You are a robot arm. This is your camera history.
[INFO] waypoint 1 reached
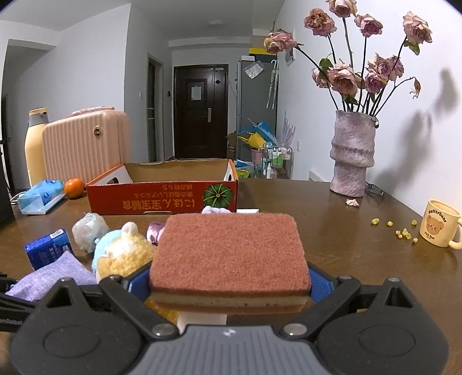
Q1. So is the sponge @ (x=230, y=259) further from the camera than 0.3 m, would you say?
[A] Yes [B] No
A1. B

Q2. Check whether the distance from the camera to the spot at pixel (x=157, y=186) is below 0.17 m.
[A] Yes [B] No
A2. B

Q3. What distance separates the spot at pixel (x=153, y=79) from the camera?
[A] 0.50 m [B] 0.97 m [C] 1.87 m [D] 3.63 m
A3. D

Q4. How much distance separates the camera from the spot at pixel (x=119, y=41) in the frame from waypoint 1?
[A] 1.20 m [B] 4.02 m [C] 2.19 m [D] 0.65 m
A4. C

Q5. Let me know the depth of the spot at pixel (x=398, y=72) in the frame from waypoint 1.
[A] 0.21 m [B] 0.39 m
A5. B

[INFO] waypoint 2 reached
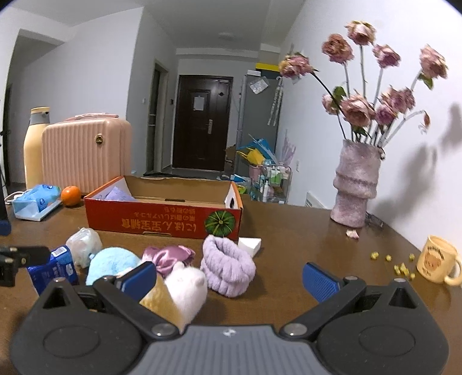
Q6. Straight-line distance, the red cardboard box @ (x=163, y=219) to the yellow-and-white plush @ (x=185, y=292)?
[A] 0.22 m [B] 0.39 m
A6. A

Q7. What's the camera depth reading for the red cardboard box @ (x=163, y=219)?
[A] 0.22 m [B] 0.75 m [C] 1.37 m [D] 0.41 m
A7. D

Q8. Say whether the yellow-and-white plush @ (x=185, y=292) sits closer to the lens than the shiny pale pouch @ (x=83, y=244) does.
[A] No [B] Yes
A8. B

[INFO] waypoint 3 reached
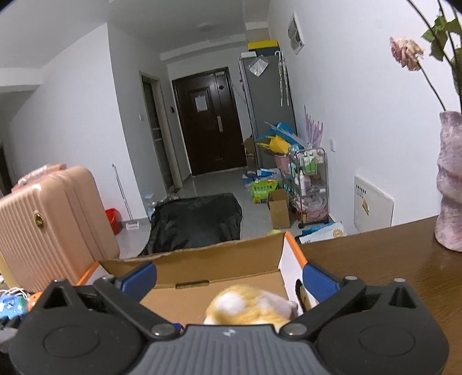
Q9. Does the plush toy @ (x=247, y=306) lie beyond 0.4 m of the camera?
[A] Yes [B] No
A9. B

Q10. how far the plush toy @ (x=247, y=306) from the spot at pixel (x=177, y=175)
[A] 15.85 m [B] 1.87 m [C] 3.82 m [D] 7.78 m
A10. C

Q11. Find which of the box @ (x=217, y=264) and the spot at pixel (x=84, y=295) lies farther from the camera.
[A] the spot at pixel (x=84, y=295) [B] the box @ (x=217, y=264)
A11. B

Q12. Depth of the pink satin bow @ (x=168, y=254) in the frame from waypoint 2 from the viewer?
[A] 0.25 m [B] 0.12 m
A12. A

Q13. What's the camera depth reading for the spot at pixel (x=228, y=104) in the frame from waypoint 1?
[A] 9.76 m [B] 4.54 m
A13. B

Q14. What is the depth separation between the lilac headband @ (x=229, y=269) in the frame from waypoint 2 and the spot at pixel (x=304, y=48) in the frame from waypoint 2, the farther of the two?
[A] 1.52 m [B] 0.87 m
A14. A

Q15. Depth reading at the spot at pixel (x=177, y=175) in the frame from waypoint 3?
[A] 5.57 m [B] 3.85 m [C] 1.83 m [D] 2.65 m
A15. B

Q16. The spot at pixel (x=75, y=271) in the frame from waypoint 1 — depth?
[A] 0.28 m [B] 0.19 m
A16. B

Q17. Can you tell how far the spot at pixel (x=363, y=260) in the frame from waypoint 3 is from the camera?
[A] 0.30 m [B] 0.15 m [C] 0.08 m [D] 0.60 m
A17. A

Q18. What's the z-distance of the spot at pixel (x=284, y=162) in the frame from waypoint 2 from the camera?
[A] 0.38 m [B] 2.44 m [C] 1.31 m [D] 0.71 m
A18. B

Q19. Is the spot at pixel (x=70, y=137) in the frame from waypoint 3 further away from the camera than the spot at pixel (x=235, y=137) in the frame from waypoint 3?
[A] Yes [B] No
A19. B

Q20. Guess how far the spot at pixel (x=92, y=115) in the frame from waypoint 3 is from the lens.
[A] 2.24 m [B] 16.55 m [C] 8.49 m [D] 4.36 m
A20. A

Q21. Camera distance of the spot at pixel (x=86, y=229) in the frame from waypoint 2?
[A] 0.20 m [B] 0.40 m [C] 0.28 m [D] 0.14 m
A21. C

